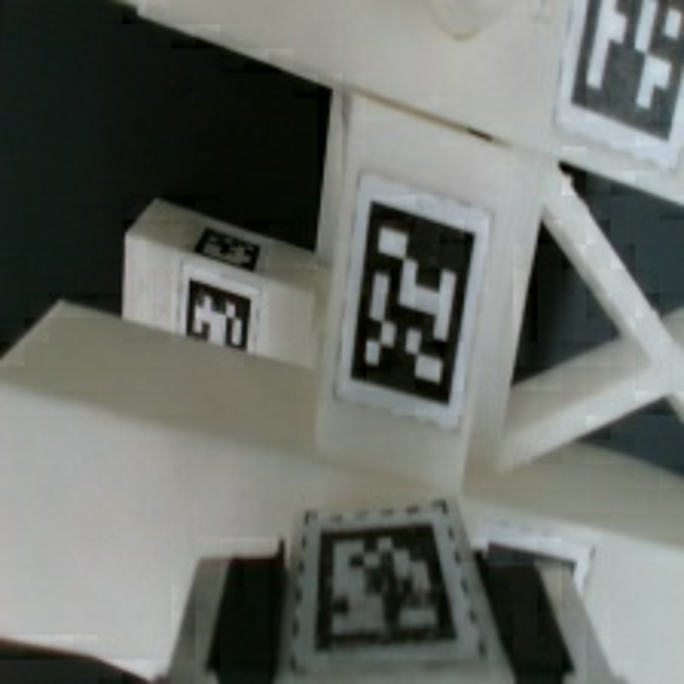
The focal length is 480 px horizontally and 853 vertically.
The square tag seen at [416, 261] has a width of 0.025m.
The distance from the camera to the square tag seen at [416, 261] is 0.089m.
